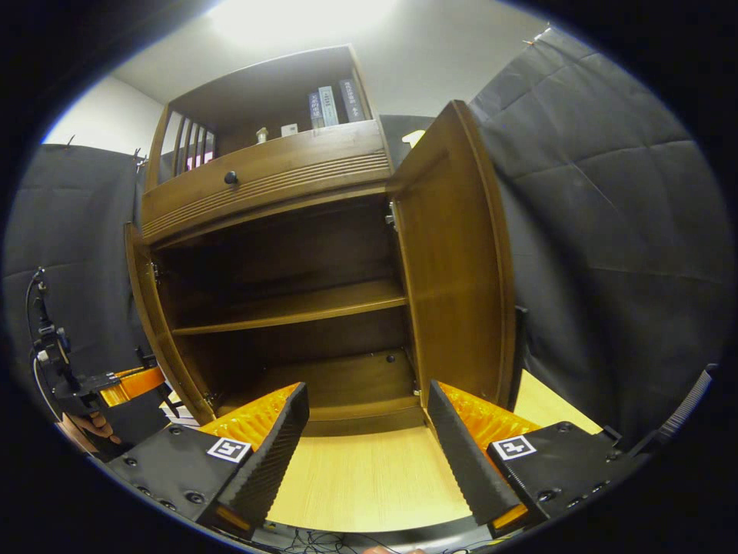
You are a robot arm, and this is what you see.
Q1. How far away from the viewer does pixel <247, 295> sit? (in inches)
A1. 30.2 in

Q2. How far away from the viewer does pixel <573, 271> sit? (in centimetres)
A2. 62.5 cm

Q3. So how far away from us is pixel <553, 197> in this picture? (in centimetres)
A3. 61.7 cm

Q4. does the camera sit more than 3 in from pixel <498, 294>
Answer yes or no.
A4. Yes

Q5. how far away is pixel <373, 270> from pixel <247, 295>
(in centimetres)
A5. 43.7 cm

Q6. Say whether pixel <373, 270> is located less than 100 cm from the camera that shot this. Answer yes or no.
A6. Yes

